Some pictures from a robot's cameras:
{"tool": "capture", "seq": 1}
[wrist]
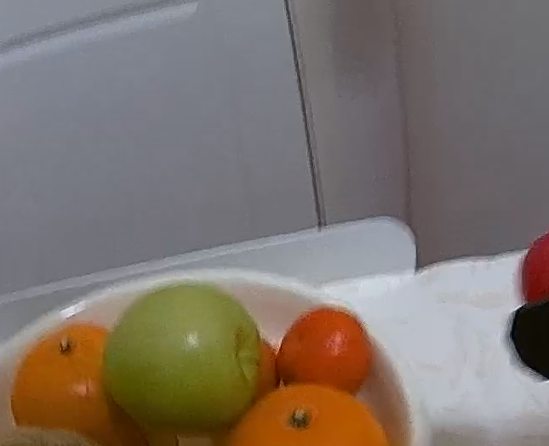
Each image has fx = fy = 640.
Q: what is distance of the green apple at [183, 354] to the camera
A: approx. 19.9 cm
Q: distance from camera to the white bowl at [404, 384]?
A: approx. 22.9 cm
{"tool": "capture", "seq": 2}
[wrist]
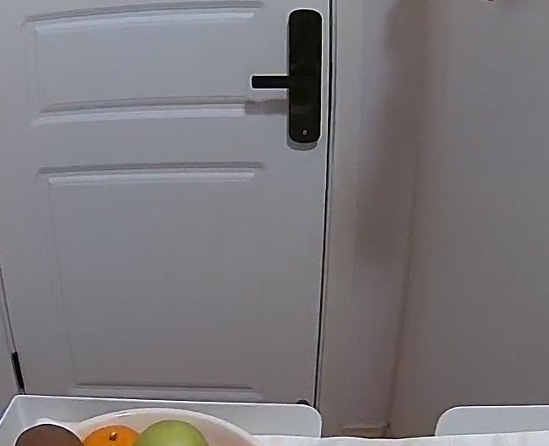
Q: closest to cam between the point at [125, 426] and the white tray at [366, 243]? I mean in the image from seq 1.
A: the point at [125, 426]
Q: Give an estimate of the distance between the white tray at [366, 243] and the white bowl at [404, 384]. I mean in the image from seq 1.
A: approx. 10.7 cm
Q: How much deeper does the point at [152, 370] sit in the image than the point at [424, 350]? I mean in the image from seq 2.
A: approx. 25.3 cm
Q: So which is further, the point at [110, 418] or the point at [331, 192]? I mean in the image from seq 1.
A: the point at [331, 192]
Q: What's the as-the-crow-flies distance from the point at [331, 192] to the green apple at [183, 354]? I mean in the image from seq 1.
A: approx. 113.5 cm
